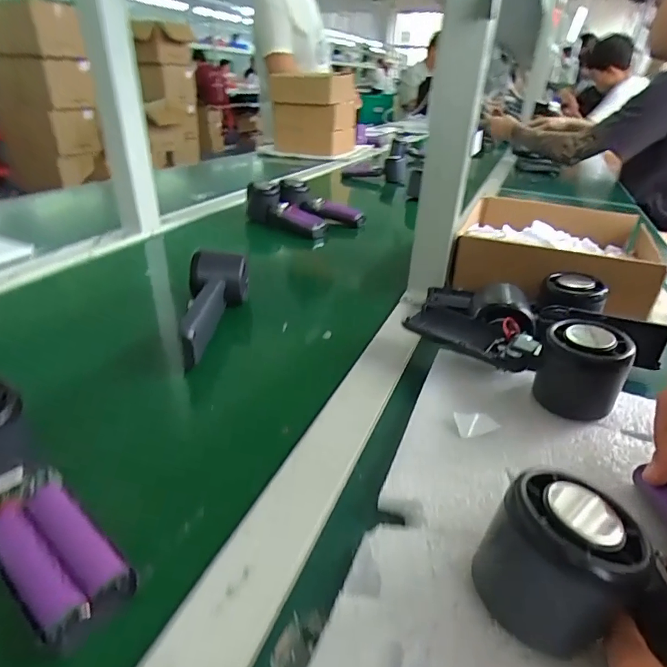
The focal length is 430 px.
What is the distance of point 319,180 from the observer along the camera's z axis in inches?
42.86

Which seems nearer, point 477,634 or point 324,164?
point 477,634

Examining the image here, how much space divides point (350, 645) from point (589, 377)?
22.1 cm

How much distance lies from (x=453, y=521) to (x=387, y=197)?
3.074ft

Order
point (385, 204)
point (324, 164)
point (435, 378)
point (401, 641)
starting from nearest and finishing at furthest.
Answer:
point (401, 641) < point (435, 378) < point (385, 204) < point (324, 164)

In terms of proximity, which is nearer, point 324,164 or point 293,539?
point 293,539

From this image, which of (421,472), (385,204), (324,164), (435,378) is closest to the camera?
(421,472)

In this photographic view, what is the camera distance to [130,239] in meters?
0.64

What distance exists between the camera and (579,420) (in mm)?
309

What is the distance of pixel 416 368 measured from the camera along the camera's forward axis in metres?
0.39

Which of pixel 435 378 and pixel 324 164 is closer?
pixel 435 378

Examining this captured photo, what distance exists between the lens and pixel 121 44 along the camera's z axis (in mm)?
537

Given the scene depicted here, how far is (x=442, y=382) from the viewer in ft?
1.12

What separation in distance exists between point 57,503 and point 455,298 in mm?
386

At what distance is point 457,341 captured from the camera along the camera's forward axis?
350mm

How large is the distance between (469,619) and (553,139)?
1406 mm

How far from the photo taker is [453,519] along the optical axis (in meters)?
0.24

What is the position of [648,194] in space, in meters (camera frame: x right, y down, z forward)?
(0.839, -0.370, 1.154)

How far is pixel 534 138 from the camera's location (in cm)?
130.5

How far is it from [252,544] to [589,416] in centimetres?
24.3

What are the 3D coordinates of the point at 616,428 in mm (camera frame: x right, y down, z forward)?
(199, 67, 304)

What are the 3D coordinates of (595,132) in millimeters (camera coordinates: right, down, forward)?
(703, -540, 1163)

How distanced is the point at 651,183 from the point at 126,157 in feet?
4.12
